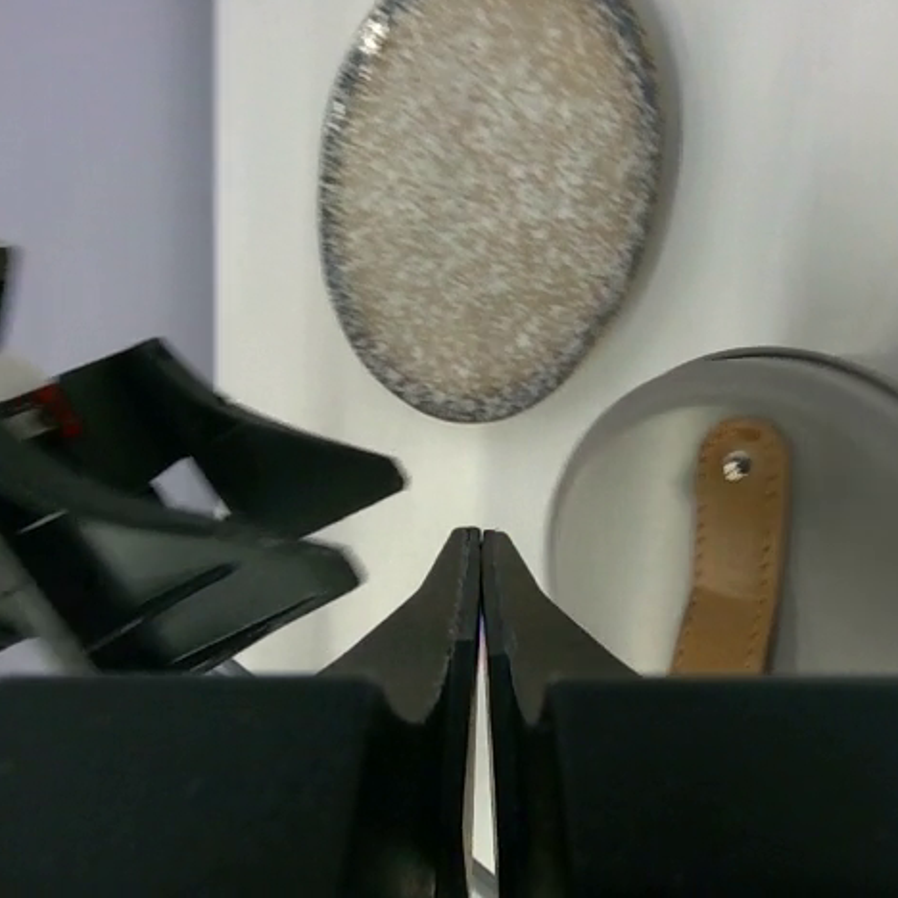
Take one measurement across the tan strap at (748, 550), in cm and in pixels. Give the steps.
Physical size ≈ 2.1 cm
Edge pixels: (693, 543), (786, 556)
Apparent size = √((786 − 693)² + (556 − 543)²) = 94 px
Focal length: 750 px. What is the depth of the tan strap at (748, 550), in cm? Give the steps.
Depth = focal length × physical size / apparent size = 750 × 2.1 / 94 = 16.8 cm
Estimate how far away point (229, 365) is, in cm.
69.3
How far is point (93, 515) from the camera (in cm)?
21.2
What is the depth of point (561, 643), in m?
0.087
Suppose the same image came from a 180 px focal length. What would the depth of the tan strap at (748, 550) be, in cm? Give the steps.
Depth = focal length × physical size / apparent size = 180 × 2.1 / 94 = 4.0 cm
